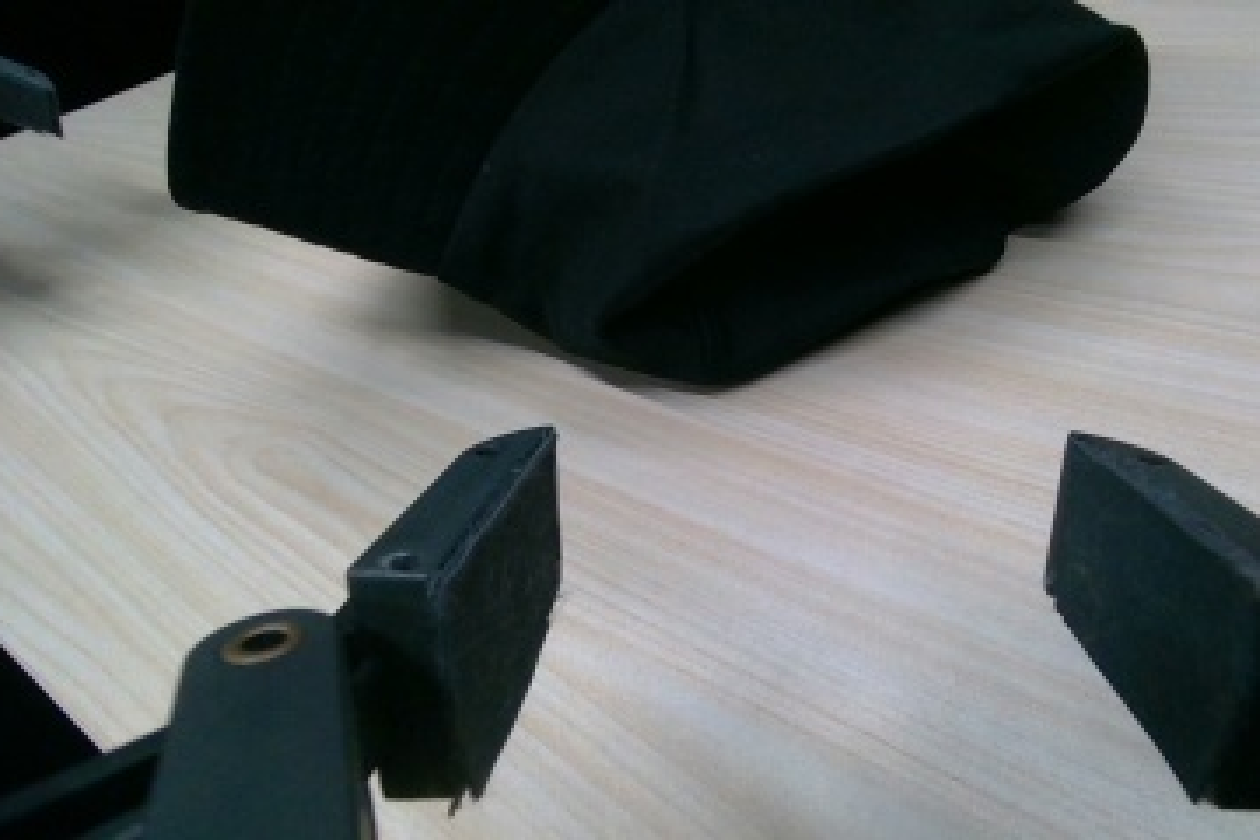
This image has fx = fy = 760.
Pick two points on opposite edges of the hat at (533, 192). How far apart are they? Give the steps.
True size ≈ 25.5 cm
Opposite edges: (173, 192), (1090, 192)
Apparent size = 1090 - 173 = 917 px
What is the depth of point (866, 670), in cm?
14.5
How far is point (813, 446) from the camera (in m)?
0.189
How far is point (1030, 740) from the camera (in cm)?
13.1
